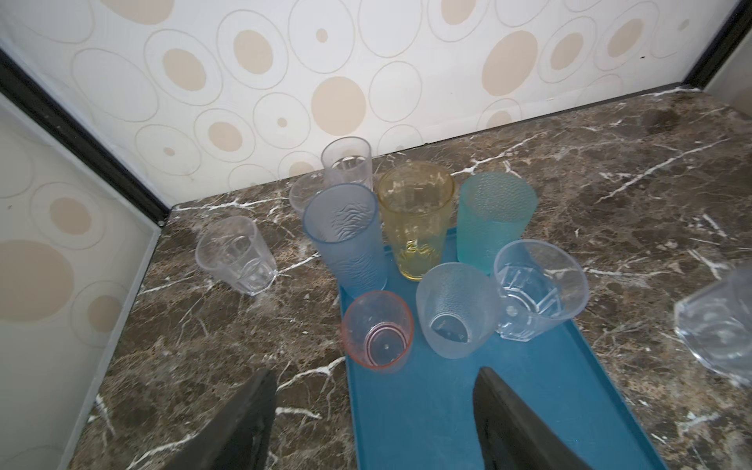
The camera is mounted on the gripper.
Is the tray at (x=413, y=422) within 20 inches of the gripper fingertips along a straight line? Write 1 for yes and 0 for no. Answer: 1
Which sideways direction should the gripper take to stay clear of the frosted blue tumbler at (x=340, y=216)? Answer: right
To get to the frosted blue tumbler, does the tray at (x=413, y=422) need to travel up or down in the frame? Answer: up
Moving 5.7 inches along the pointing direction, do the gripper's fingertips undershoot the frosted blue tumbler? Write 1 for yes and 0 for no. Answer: 1
